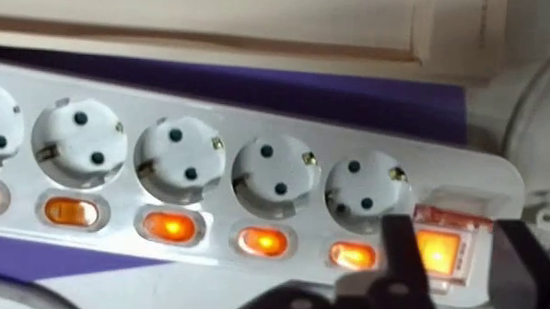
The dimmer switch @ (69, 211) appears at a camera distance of 0.300 m.
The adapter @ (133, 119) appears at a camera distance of 0.294 m.
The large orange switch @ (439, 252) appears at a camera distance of 0.311 m.
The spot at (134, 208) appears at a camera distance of 0.302 m.
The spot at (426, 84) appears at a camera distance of 0.336 m.
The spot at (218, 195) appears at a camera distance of 0.302 m.
